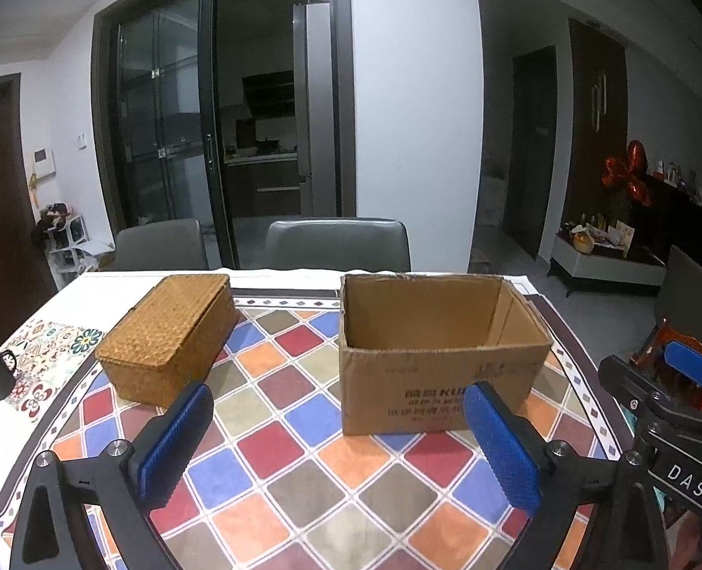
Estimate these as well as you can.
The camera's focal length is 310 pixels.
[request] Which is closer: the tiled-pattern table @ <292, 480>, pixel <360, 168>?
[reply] tiled-pattern table @ <292, 480>
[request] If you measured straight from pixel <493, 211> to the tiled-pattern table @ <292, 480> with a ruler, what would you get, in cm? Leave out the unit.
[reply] 365.2
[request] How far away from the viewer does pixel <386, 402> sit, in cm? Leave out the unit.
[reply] 31.0
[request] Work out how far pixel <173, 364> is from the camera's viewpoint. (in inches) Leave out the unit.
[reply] 13.6
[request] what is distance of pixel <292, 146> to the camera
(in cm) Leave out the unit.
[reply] 330.4
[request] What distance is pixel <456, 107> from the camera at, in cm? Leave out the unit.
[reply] 115.8
